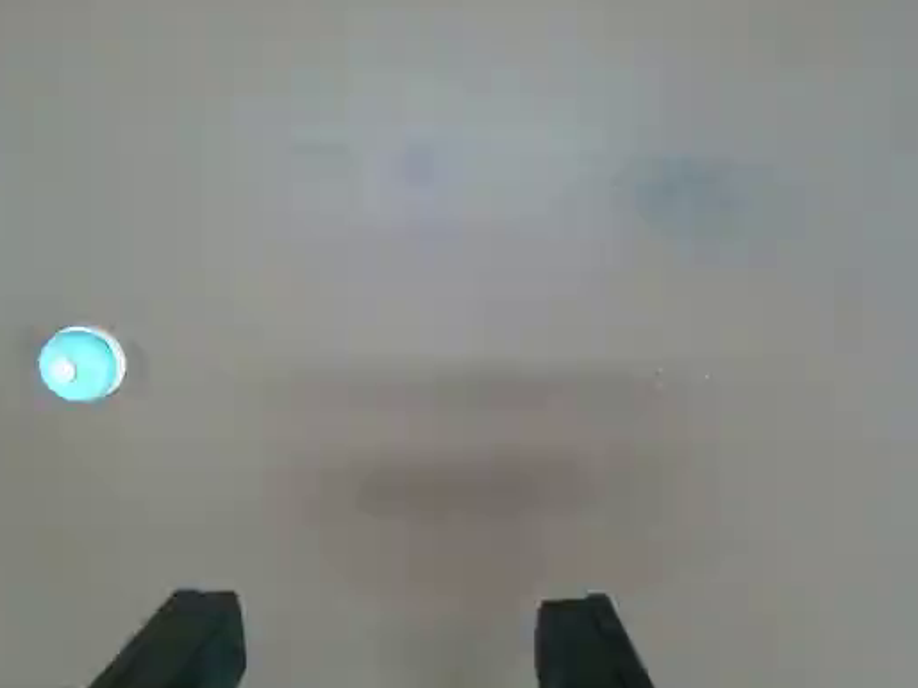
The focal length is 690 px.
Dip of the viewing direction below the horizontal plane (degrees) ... 81 degrees
